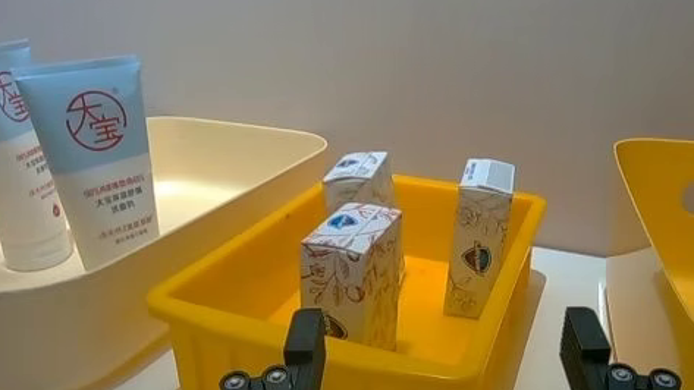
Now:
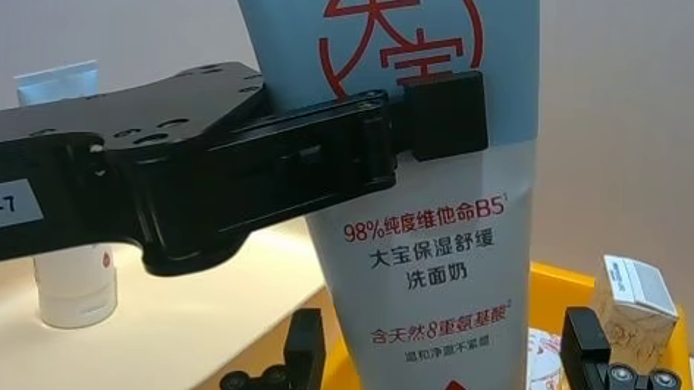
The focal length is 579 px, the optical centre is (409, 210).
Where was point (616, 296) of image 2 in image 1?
[463, 183]
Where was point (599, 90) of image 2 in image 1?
[468, 24]
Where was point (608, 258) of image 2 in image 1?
[470, 161]
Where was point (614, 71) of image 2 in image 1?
[477, 6]
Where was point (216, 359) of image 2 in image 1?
hidden
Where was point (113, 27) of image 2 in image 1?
[57, 20]
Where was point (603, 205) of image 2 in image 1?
[487, 127]
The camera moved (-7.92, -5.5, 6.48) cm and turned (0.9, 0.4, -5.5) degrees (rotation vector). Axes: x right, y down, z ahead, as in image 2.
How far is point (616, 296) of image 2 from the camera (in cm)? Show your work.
Match in image 1: (463, 183)
Lens distortion: small
With the camera's turn undone = (463, 183) rotated by (-0.9, -0.4, 5.5) degrees = (461, 197)
Shift in x = 461 - 616 = -155 px
Pixels from centre = 461 - 409 = 52 px
Depth = (focal length * move right - pixels from centre * move ahead) / shift = (579 * (-7.92) - 52 * 6.48) / (-155) = (-4585.68 - 336.96) / (-155) = -4922.64 / (-155) = 31.8 cm
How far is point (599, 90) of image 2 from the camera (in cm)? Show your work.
Match in image 1: (468, 24)
Lens distortion: small
With the camera's turn undone = (468, 24) rotated by (-0.9, -0.4, 5.5) degrees = (481, 40)
Shift in x = 481 - 599 = -118 px
Pixels from centre = 481 - 409 = 72 px
Depth = (focal length * move right - pixels from centre * move ahead) / shift = (579 * (-7.92) - 72 * 6.48) / (-118) = (-4585.68 - 466.56) / (-118) = -5052.24 / (-118) = 42.8 cm
